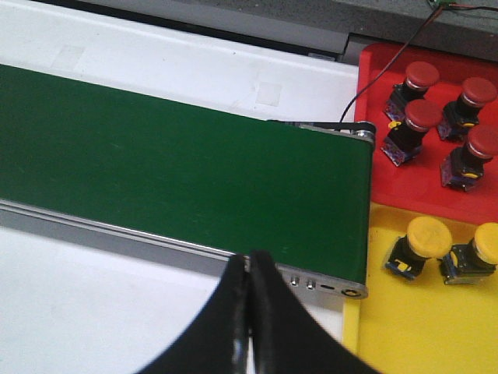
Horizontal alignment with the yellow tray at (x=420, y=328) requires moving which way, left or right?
Right

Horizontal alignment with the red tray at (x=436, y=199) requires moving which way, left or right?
Right

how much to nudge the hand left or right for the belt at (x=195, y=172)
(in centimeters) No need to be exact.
Left 5 cm

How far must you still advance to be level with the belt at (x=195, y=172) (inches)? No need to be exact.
9 in

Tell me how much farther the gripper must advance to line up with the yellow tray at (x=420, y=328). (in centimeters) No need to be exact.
19 cm

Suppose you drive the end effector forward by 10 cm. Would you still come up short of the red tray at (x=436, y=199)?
Yes

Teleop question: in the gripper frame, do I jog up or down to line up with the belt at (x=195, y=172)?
Down

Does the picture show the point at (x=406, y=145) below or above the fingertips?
Above

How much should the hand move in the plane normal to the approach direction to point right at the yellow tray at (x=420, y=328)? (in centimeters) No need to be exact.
Right 16 cm, down 19 cm

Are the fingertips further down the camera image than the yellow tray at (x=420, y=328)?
No

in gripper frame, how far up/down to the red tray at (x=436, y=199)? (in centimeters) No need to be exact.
Down 10 cm

